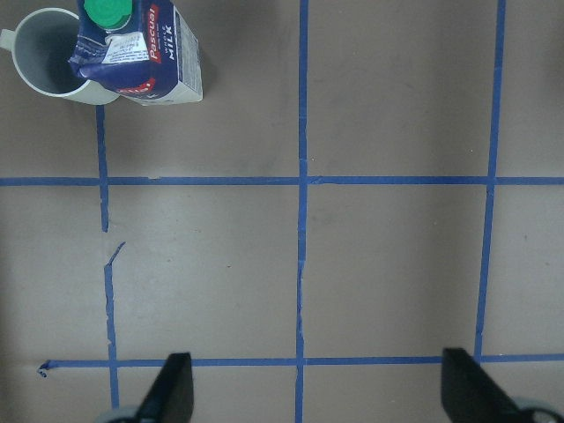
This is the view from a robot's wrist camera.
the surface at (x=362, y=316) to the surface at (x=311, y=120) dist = 26 cm
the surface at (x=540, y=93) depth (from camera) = 50 cm
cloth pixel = can't see any cloth
